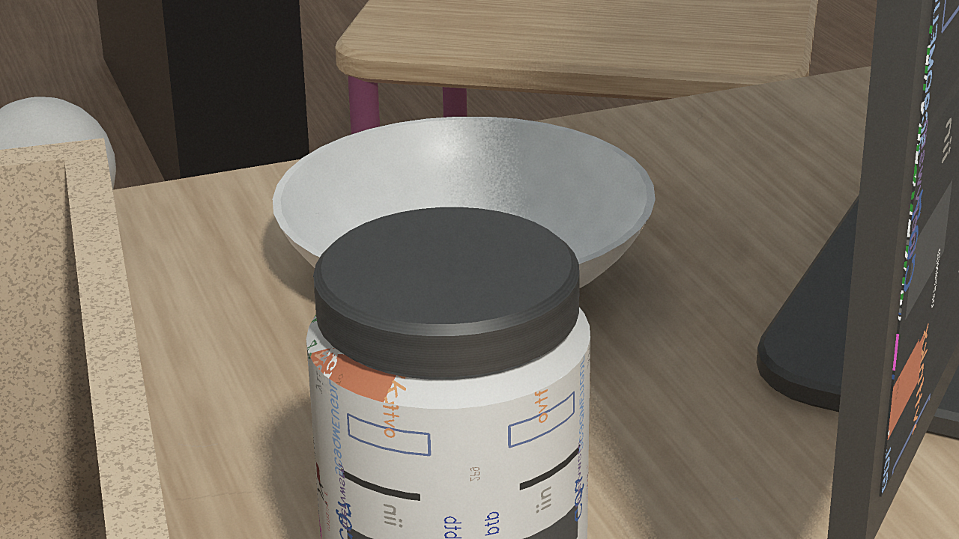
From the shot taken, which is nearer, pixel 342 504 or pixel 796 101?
pixel 342 504

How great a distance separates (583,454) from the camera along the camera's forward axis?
453mm

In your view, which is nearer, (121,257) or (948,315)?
(948,315)

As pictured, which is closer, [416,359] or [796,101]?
[416,359]

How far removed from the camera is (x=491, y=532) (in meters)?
0.437

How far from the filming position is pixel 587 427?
454 mm

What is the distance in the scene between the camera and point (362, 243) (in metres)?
0.450

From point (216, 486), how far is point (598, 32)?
1.178 m

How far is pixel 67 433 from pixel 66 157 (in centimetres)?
8.9

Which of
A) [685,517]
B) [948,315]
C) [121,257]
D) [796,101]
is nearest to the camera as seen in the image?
[948,315]

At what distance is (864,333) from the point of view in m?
0.353

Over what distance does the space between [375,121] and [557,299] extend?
1281 mm

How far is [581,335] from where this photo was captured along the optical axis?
0.443 meters

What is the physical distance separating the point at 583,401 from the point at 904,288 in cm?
11.1

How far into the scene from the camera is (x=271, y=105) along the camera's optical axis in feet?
7.688

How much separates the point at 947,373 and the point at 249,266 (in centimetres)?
33.0

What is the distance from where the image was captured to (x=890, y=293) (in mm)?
346

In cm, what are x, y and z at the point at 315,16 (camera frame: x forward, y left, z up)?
(306.9, 28.1, 43.5)

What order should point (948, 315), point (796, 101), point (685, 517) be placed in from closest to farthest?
point (948, 315) < point (685, 517) < point (796, 101)

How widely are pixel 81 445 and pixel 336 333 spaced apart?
5.62 inches

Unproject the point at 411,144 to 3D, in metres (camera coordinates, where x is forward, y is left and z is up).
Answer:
(0.723, 0.027, 0.050)

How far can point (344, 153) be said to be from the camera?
2.323 feet

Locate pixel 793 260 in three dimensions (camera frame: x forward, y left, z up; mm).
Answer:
(688, -121, 3)
